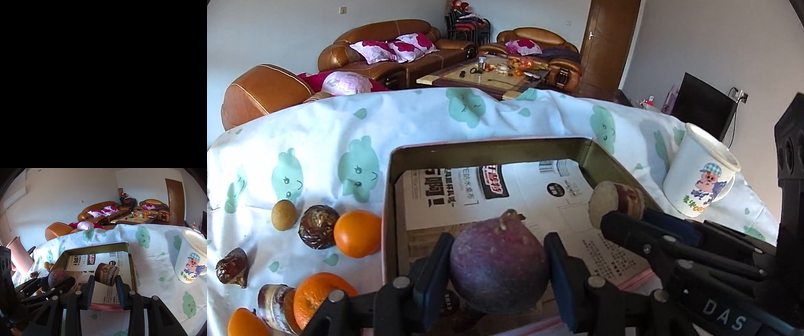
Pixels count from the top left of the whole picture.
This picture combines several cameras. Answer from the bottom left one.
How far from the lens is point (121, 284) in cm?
9.3

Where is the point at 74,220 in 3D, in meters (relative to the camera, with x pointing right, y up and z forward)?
(-1.008, 1.204, 2.332)

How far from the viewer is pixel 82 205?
2.31 metres

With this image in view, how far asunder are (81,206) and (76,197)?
1.250 ft

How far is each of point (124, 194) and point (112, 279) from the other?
4394 millimetres

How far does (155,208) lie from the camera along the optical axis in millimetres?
2251

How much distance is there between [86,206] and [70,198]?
0.71m

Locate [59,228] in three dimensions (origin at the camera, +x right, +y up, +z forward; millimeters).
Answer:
(-725, 464, 1068)

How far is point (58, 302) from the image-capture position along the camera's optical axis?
0.198 ft

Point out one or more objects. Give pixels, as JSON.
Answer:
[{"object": "cartoon mug", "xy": [191, 262]}]

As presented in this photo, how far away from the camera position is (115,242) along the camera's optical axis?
20.3 cm

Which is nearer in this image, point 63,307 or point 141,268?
point 63,307

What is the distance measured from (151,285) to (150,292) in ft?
0.05

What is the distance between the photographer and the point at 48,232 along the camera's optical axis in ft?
3.89

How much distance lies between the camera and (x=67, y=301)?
6.7 centimetres

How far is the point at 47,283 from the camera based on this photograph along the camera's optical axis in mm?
131

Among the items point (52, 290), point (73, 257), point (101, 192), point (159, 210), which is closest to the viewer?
point (52, 290)

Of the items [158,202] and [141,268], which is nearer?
[141,268]
